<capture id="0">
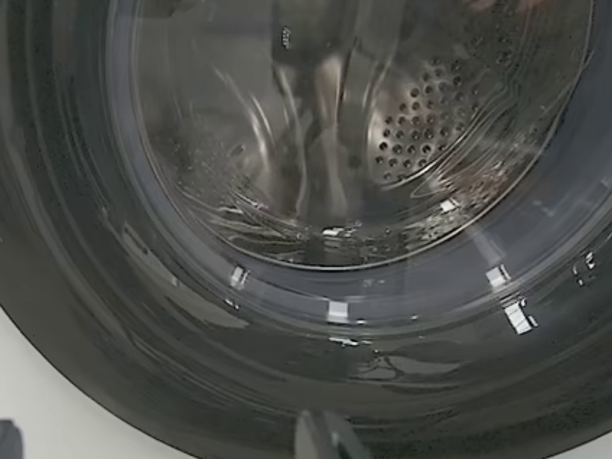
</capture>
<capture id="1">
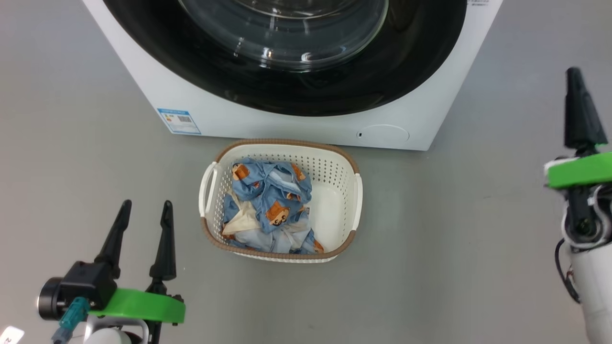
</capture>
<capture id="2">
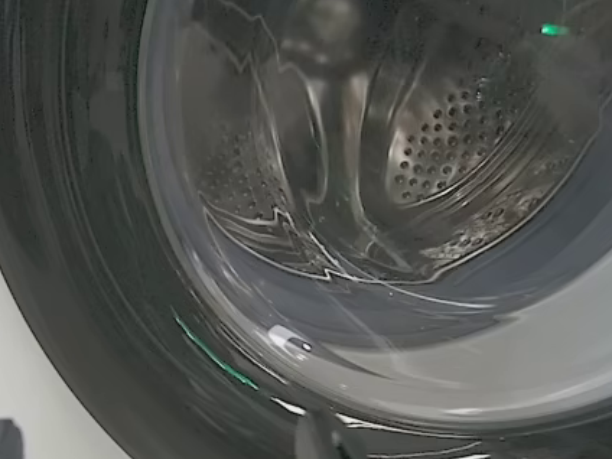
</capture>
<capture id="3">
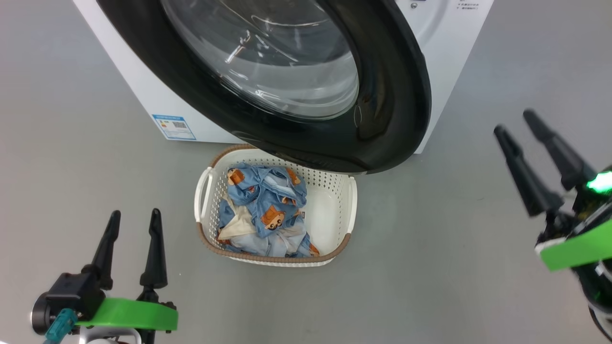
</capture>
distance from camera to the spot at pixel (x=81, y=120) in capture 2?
Roughly 13.7 inches
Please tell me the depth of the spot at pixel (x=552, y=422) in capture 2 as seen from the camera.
Roughly 17.4 inches
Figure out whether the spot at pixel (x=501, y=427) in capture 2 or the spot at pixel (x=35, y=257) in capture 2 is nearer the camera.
The spot at pixel (x=35, y=257) in capture 2
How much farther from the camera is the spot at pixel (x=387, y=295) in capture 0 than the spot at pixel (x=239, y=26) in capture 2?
3.0 inches
